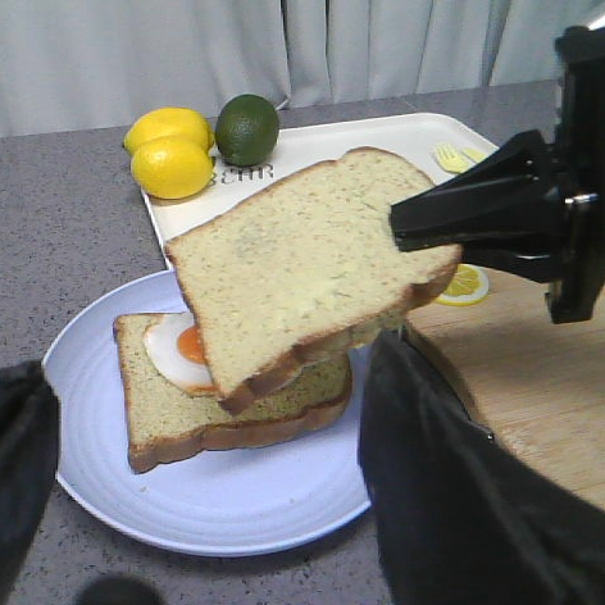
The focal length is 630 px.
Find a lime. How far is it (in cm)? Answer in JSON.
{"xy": [249, 118], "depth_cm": 62.5}
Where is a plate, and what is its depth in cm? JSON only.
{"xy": [268, 499], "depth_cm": 33.8}
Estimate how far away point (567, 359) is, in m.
0.402
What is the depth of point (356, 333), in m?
0.302
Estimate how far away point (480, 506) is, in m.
0.075
